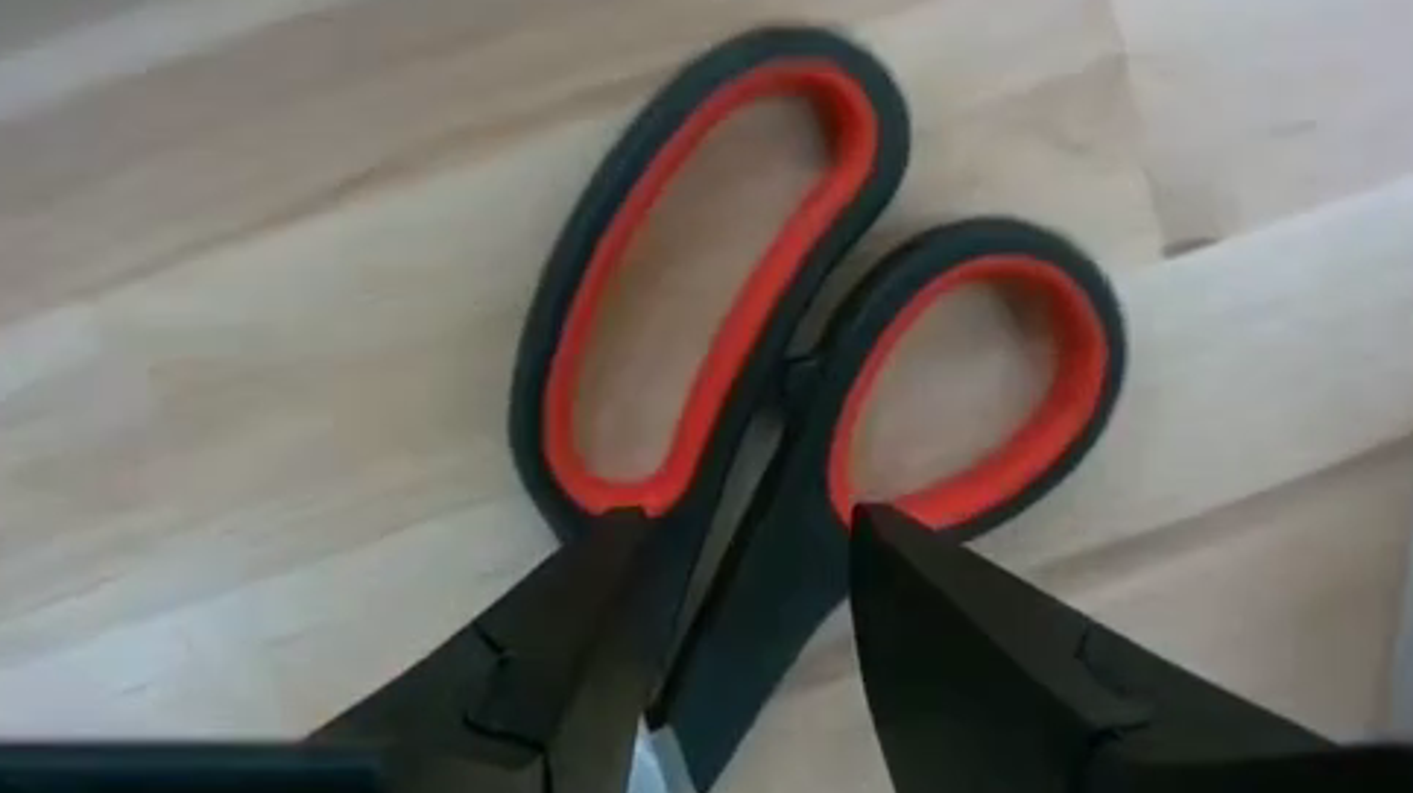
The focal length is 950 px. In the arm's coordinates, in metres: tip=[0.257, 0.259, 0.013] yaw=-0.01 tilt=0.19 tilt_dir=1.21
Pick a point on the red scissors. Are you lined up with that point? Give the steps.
Red scissors: at (794, 305)
Going straight down, the gripper lands at: (734, 490)
Offset right in the picture ≈ 0.008 m
Offset up in the picture ≈ 0.025 m
Picture right, in the arm's axes = (cos(yaw), sin(yaw)) = (cos(-0.01), sin(-0.01)) = (1.000, -0.010)
Picture up, in the arm's axes = (-sin(yaw), cos(yaw)) = (0.010, 1.000)
Move = offset right × picture right + offset up × picture up = 0.008 × (1.000, -0.010) + 0.025 × (0.010, 1.000) = (0.008, 0.025) m
New position = tip + move = (0.257, 0.259) + (0.008, 0.025) = (0.265, 0.284) m
Distance to move = √(0.008² + 0.025²) = 0.026 m
Lined up (within 0.02 m)? 0.026 ≥ 0.02, so no
